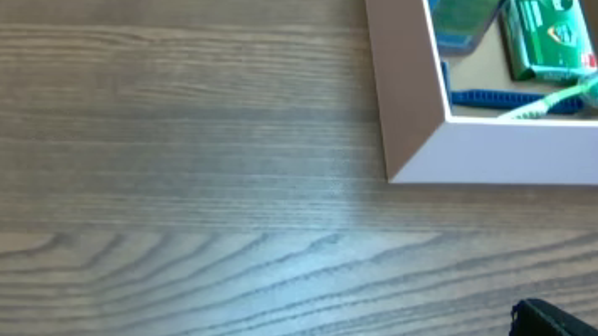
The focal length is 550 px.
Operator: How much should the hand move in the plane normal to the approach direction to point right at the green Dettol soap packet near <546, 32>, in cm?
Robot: right 22.5 and down 4.4
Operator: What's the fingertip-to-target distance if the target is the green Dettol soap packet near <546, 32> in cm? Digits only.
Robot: 39.5
